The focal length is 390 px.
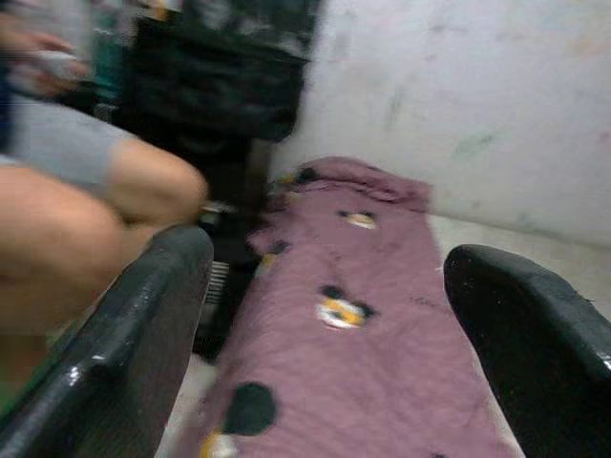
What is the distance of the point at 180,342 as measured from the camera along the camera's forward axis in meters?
0.081

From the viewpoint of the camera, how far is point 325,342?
28.33 inches

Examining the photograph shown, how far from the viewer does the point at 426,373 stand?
686 mm

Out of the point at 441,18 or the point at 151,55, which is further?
the point at 441,18

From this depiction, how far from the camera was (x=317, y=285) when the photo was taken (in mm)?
883

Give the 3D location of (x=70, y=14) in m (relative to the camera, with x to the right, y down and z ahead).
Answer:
(-0.668, -0.601, 1.098)

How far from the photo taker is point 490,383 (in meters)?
0.085

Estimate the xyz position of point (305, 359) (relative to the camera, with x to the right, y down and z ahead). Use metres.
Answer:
(-0.003, 0.225, 0.671)

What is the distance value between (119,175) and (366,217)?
2.450 ft

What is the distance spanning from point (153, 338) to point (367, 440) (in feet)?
1.869

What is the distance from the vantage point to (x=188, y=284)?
0.083m

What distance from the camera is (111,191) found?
2.451 feet

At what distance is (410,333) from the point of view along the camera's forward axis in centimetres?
78.0

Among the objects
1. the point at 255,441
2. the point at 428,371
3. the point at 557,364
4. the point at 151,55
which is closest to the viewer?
the point at 557,364

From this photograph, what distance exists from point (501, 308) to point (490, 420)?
65.3 centimetres

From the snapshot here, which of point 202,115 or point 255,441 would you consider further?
point 202,115

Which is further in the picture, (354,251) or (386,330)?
(354,251)

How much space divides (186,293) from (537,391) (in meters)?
0.069

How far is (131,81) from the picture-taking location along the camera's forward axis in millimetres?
985

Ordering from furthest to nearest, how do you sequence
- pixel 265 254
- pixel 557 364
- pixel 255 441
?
pixel 265 254 → pixel 255 441 → pixel 557 364

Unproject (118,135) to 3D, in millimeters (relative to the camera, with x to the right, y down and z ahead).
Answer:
(-374, -185, 770)

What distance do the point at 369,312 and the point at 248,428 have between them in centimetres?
36.4

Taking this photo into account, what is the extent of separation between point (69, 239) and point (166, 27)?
684 mm
